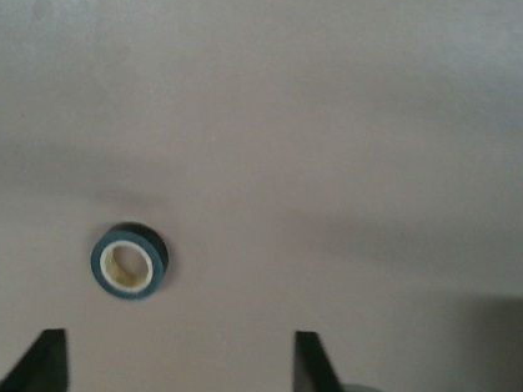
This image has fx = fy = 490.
Query: Along the approach vector, what's the offset from the TCP to the dark tape roll at (x=129, y=261)? A rough figure will do.
Result: 19 cm.
Query: If I wanted my jaws lined up with the dark tape roll at (x=129, y=261), how far would I slide sideways? A rough figure will do.
Result: Left by 5 cm.
